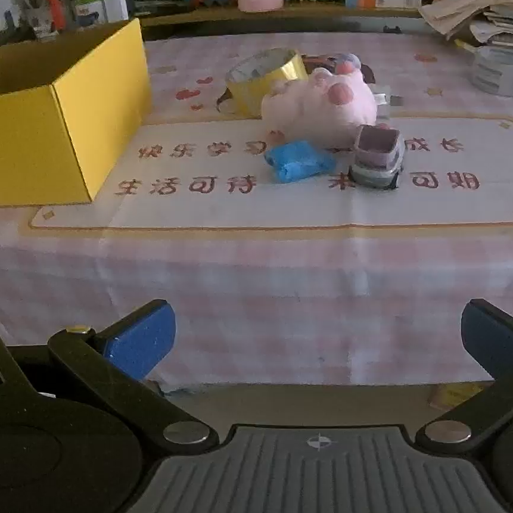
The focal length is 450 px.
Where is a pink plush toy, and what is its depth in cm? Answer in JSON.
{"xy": [320, 105], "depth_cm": 39.0}
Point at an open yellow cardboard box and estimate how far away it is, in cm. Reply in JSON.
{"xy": [28, 134], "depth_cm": 32.4}
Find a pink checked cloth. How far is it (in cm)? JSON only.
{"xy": [332, 278], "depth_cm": 31.6}
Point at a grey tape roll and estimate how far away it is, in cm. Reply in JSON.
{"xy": [502, 71], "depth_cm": 53.1}
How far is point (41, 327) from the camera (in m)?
0.395
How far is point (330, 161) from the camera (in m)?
0.398
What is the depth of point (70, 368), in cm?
7.0
